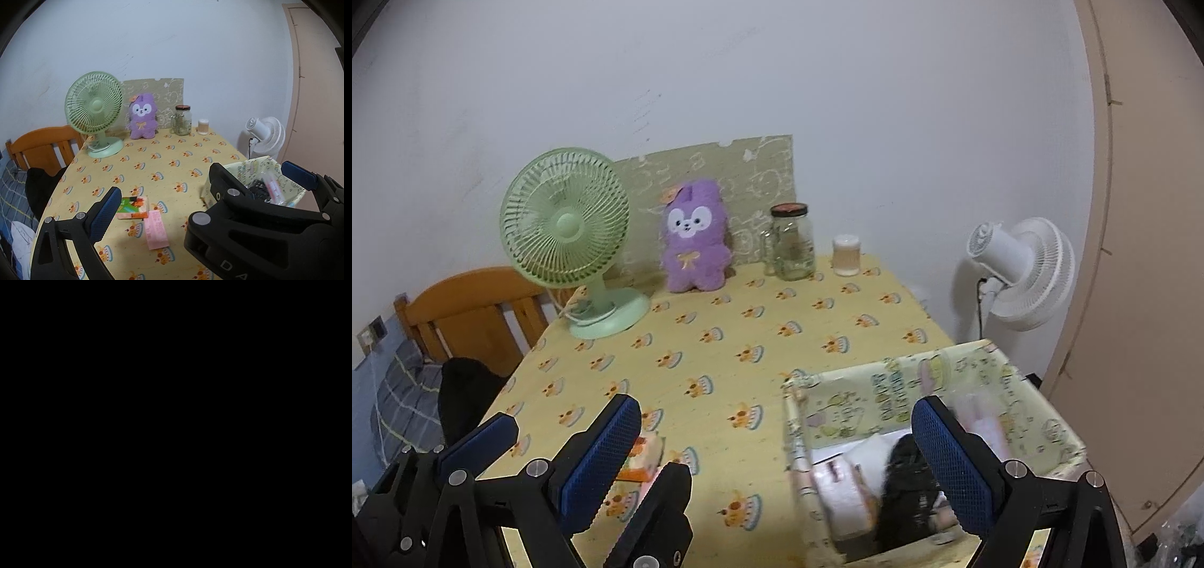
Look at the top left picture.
Do you know how wide the purple plush near x=143, y=116 is?
A) 21.9 cm
B) 12.5 cm
C) 7.1 cm
D) 4.1 cm
-> B
Which is the closer of the two, the small cup near x=203, y=127 or the box near x=253, y=170?
A) the box
B) the small cup
-> A
The green-orange tissue pack near x=133, y=206 to the box near x=253, y=170, how far?
A) 30.1 cm
B) 50.7 cm
-> A
how far apart the pink packet near x=156, y=230 and the white fan near x=267, y=136
A) 81.5 cm
B) 40.2 cm
-> A
